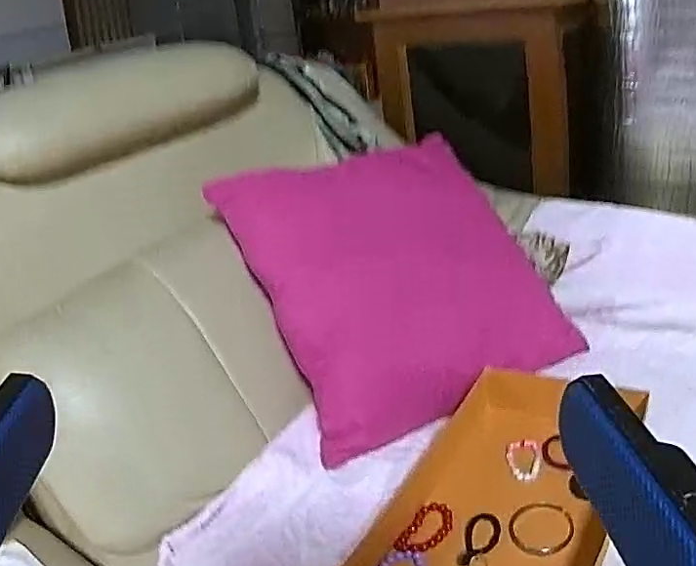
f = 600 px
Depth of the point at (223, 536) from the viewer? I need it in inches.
22.9in
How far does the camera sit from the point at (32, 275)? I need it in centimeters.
63.7cm
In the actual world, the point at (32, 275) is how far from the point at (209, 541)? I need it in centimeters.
36.3cm
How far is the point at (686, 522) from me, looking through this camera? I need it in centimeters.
7.1cm
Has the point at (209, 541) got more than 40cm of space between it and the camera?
Yes
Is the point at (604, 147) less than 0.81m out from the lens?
No
